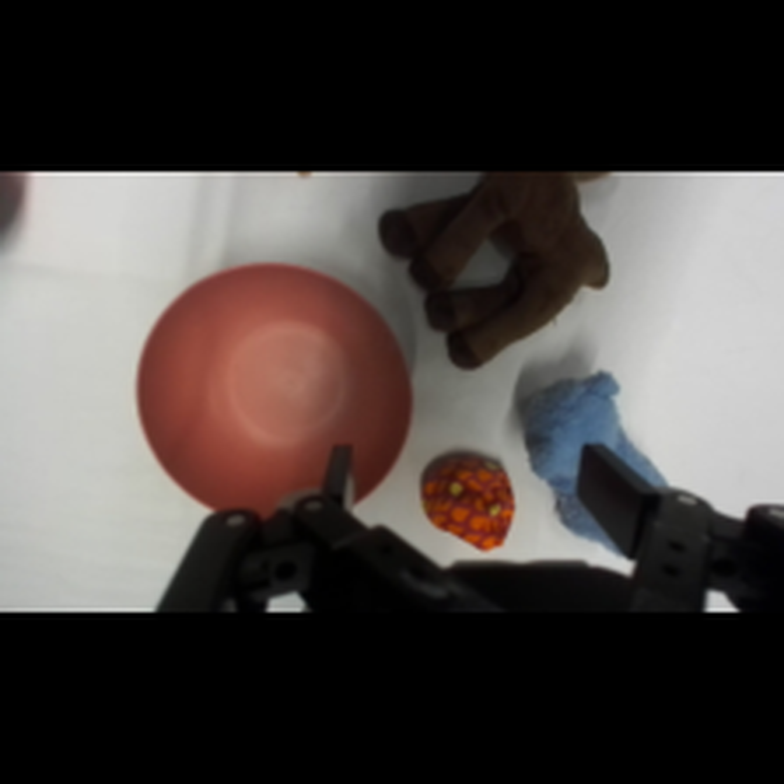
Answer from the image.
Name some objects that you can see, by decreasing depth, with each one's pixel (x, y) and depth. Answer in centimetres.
red bowl: [246, 390], 32.9 cm
orange patterned ball: [470, 498], 31.3 cm
blue cloth: [568, 418], 27.5 cm
brown stuffed animal: [537, 215], 26.1 cm

